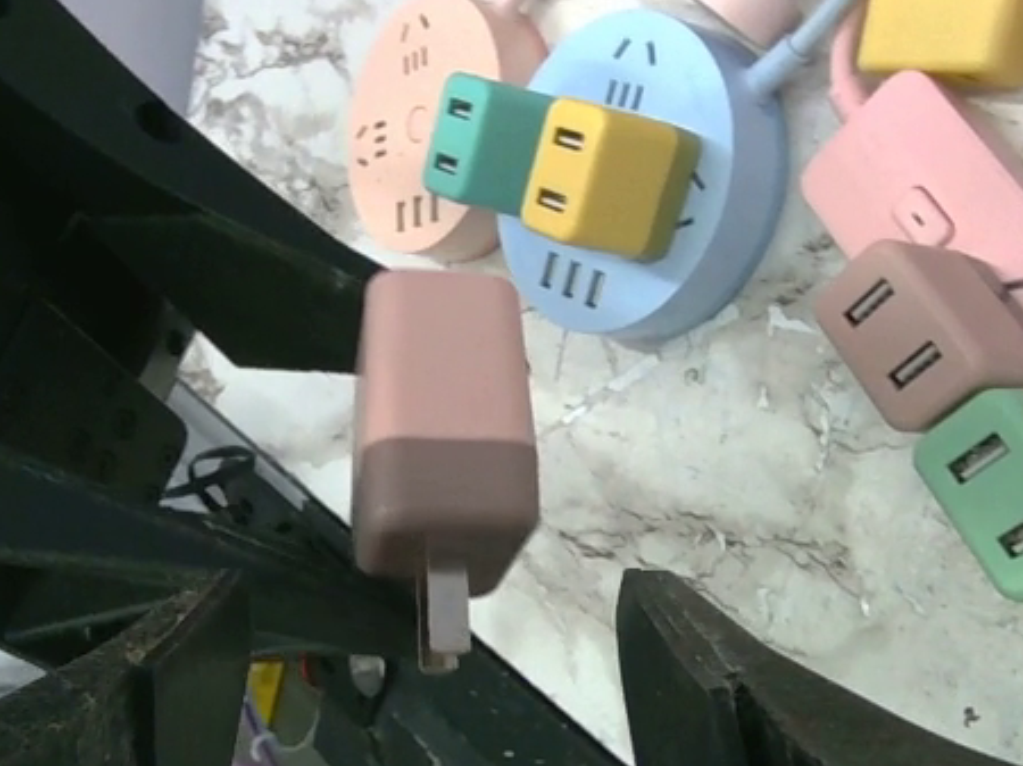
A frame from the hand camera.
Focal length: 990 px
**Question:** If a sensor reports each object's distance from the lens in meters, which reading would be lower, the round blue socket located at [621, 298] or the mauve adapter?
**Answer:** The mauve adapter.

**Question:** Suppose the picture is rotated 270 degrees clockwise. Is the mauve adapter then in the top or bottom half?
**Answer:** Top.

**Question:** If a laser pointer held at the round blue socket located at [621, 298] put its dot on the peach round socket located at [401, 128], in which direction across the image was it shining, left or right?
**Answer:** Left.

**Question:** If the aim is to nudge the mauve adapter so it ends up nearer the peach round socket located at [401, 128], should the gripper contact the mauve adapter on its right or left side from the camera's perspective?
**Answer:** Right.

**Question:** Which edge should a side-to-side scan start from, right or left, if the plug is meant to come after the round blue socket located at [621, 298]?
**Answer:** Right.

